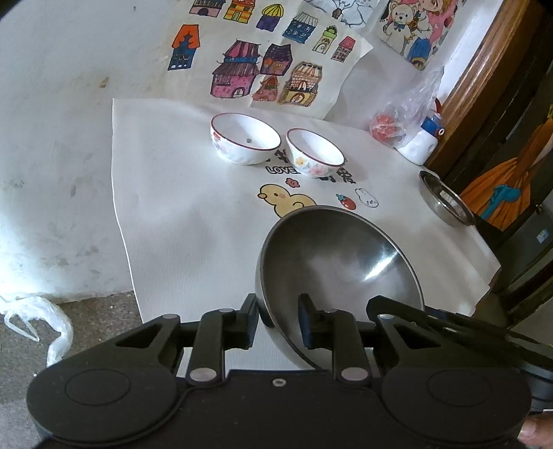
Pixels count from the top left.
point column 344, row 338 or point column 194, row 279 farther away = point column 194, row 279
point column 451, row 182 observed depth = 81.6 centimetres
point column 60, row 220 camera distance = 40.8 centimetres
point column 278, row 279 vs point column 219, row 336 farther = point column 278, row 279
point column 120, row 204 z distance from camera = 20.0 centimetres
